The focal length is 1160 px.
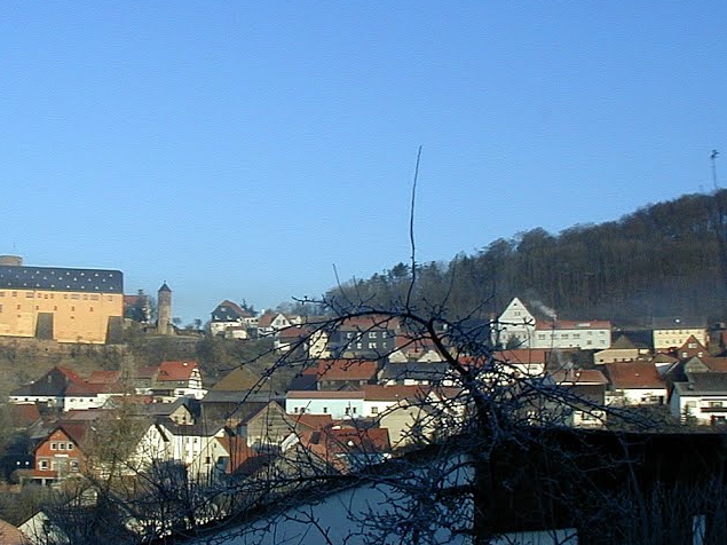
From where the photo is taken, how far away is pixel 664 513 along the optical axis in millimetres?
6545

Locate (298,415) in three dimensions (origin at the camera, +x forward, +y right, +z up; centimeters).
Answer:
(516, -29, -63)

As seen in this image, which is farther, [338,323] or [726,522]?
[726,522]

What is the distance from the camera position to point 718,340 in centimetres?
1026

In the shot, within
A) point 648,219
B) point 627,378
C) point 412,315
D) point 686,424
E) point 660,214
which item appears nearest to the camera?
point 412,315

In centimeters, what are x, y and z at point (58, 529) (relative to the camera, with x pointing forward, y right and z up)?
(2107, -555, -468)

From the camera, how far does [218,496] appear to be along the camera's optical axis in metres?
4.58

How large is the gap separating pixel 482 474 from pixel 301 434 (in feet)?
3.29

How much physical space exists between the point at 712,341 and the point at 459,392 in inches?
408

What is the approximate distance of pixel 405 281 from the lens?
186 inches

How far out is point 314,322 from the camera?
4.29m

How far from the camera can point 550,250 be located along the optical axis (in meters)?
42.4

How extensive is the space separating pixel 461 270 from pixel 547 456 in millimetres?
891

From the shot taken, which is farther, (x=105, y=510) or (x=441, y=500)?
(x=105, y=510)

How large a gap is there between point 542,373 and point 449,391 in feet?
1.19

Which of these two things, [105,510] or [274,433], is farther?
[105,510]

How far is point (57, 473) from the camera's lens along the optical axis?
147 feet

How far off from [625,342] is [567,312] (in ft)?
7.32

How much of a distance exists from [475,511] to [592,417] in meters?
0.59

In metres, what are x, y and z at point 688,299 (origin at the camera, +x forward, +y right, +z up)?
(23.58, 6.55, -0.54)

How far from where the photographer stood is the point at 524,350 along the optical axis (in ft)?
17.3

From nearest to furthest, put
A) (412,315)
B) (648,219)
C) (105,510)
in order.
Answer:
(412,315) → (105,510) → (648,219)

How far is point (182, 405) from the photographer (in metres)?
65.9
